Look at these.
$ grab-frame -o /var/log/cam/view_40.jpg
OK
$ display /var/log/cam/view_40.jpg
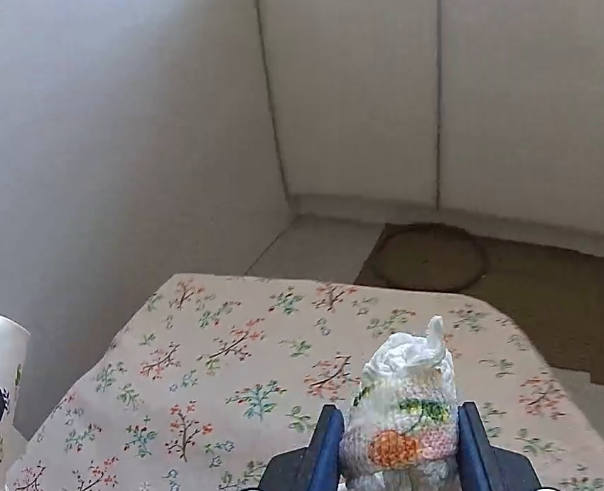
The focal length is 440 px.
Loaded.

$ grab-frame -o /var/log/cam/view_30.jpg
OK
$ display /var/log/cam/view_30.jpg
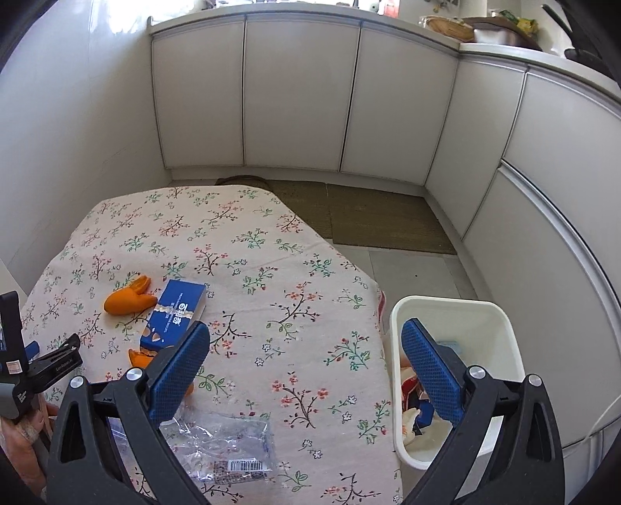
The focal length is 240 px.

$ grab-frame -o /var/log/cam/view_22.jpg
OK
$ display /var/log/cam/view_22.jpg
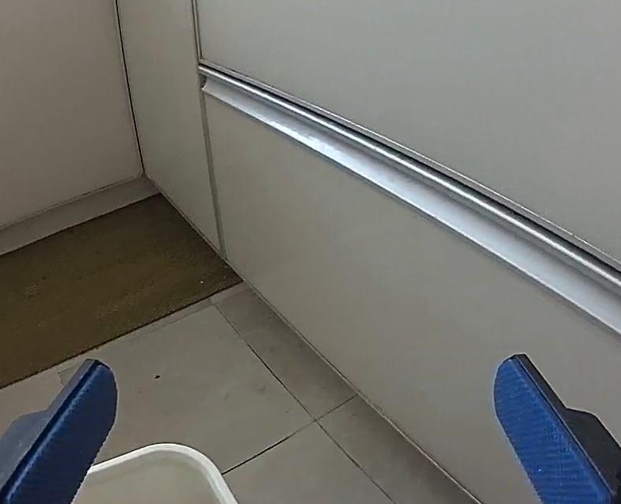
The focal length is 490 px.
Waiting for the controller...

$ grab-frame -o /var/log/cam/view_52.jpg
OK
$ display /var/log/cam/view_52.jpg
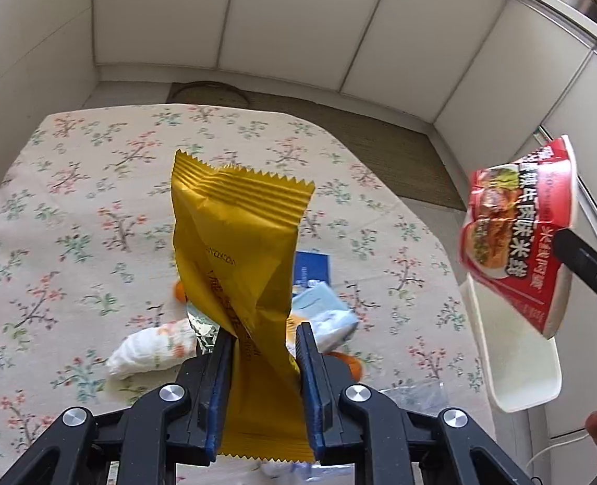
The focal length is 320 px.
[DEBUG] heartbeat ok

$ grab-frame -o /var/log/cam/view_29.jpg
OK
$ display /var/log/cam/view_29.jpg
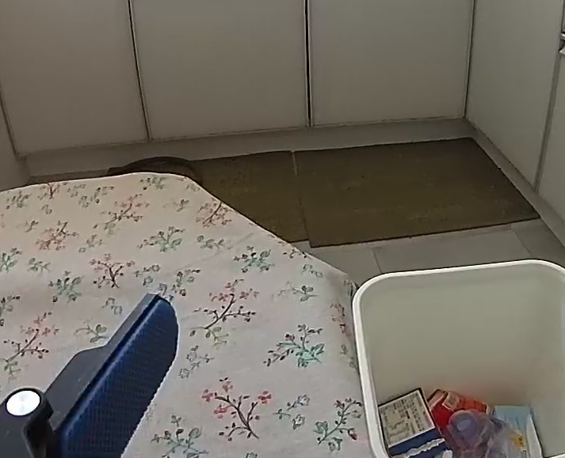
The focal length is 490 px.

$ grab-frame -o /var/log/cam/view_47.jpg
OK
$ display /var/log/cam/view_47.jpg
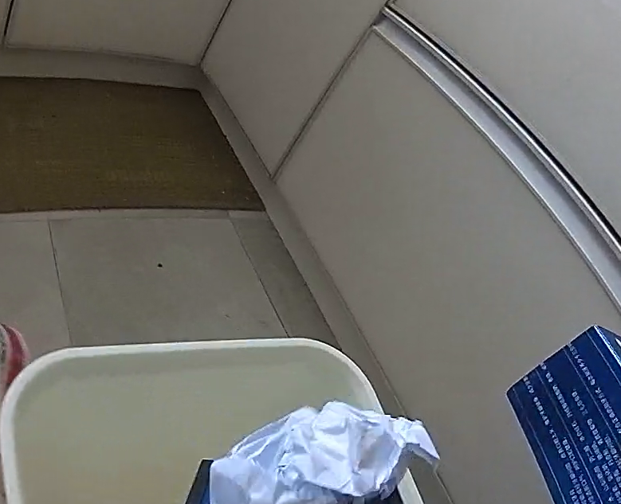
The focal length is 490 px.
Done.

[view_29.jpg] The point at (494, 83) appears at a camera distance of 0.975 m.
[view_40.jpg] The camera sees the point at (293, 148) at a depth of 1.067 m.
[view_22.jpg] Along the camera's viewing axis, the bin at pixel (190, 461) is 0.321 m out.
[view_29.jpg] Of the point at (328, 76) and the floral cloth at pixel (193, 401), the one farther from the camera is the point at (328, 76).
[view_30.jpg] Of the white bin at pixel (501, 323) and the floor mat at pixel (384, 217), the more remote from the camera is the floor mat.
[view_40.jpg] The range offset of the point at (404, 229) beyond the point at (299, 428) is 0.712 m.
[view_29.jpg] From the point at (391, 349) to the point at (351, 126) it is 0.809 m.
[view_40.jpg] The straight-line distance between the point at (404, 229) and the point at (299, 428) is 0.782 m.
